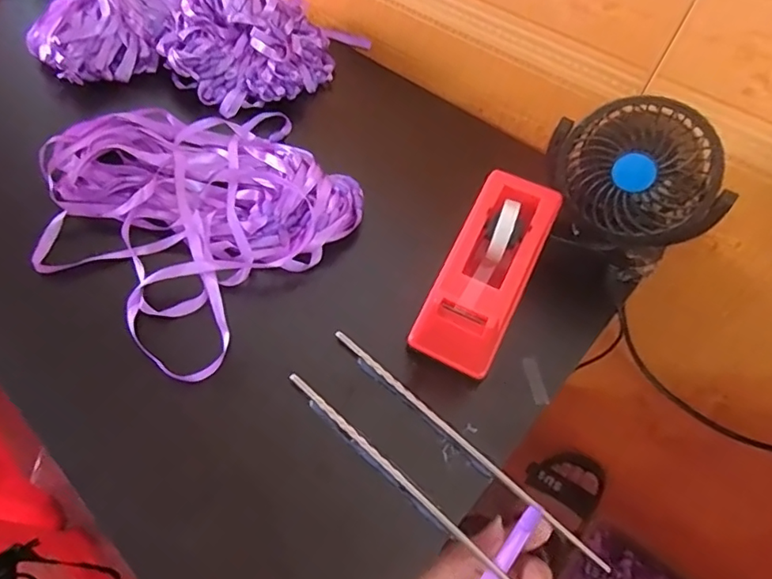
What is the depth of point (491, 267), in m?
0.388
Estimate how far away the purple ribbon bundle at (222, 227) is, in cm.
50.1
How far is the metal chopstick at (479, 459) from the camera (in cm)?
38.0
